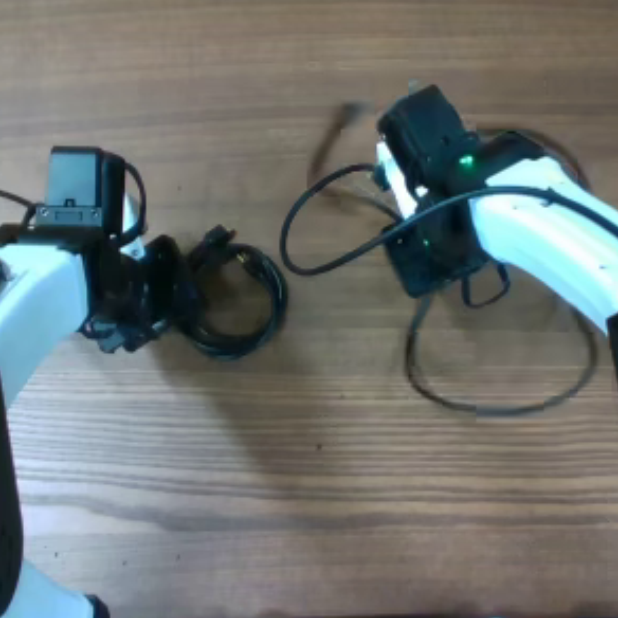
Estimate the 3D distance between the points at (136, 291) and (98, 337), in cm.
8.4
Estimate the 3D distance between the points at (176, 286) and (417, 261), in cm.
20.9
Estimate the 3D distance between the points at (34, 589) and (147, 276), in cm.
28.8
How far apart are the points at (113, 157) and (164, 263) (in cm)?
11.3
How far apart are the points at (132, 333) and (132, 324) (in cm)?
1.9
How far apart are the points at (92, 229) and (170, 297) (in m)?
0.162
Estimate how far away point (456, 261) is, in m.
0.803
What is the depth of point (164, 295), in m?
0.823
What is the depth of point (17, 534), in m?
0.500
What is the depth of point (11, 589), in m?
0.493
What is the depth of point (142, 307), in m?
0.797
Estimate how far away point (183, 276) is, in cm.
82.0
